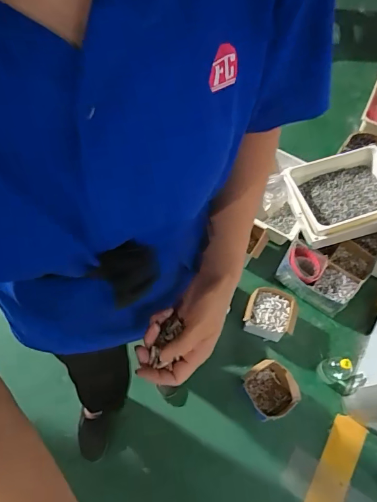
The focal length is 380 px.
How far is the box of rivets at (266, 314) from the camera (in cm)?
132.3
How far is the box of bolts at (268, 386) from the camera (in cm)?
122.2
